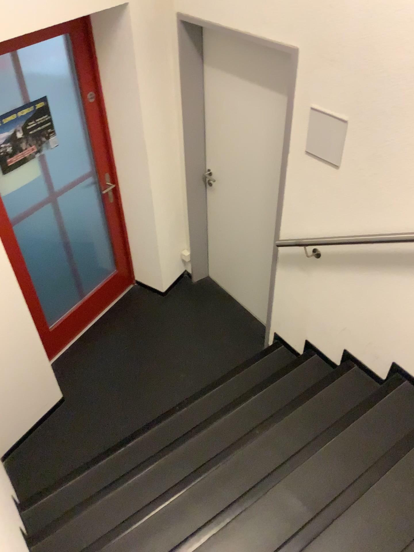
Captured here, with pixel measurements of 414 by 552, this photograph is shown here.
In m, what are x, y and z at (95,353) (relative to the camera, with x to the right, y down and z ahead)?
(-0.81, 0.61, 3.32)

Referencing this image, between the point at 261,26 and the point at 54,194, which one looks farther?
the point at 54,194

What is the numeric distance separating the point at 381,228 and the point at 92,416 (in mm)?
2073

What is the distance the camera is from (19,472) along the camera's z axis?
8.59ft

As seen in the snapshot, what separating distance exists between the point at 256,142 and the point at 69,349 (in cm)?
198

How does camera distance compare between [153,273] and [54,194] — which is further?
[153,273]

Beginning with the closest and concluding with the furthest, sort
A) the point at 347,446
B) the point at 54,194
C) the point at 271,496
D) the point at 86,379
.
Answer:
the point at 271,496
the point at 347,446
the point at 54,194
the point at 86,379

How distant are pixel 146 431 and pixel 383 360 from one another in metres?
1.40

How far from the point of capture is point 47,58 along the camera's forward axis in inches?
97.1

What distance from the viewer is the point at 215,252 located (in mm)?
3725

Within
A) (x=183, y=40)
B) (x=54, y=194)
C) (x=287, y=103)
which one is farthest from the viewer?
(x=54, y=194)

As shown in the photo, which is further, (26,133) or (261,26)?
(26,133)

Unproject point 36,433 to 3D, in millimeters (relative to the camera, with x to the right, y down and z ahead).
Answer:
(-1048, 1010, 2826)

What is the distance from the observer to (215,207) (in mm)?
3436

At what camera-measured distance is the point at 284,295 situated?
288cm

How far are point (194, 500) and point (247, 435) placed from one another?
450mm

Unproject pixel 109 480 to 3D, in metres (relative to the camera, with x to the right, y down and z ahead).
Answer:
(-0.50, 1.09, 2.36)

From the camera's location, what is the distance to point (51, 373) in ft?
10.2

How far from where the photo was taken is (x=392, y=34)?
5.35 ft

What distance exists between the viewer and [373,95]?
1.78 meters

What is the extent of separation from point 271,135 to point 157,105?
0.81 metres

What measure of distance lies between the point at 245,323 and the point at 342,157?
1769mm

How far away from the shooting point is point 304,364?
2.84 meters
